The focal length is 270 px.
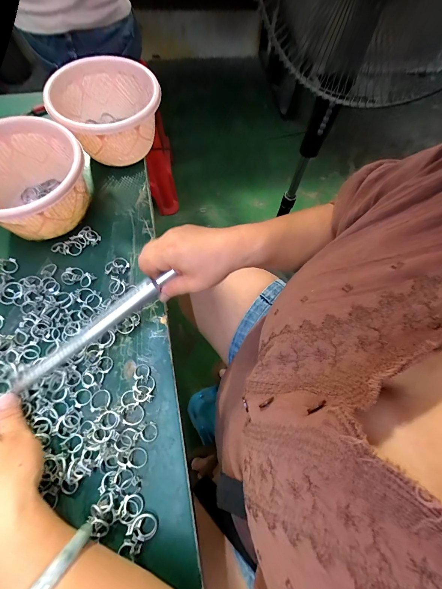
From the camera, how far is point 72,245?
1.196 ft

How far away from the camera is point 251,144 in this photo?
135.0 cm

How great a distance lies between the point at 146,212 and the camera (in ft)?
1.295

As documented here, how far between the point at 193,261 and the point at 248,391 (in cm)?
13.6

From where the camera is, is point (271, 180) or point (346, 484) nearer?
point (346, 484)

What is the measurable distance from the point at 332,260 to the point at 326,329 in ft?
0.218

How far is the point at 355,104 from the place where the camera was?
18.99 inches

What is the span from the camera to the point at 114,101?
0.425 meters

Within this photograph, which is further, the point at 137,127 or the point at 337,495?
the point at 137,127

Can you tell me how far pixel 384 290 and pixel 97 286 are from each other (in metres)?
0.322

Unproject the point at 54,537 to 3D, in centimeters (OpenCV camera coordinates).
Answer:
(-12.2, 17.8, 19.7)

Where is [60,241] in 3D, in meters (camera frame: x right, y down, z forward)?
(-0.216, -0.071, 0.362)

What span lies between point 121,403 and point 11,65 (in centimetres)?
208.2

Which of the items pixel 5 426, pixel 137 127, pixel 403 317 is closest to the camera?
pixel 403 317

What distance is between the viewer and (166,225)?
127.3 cm

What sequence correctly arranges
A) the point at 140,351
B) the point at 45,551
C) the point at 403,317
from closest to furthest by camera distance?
1. the point at 403,317
2. the point at 45,551
3. the point at 140,351

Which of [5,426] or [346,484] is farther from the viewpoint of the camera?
[5,426]

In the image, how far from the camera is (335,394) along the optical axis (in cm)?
16.4

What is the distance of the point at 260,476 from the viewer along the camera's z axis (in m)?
0.177

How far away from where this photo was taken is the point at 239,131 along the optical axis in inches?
51.61

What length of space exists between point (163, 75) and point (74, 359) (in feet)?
5.311

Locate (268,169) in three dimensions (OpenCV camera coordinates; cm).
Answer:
(26.1, -68.4, 146.8)

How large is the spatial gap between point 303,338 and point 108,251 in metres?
0.287
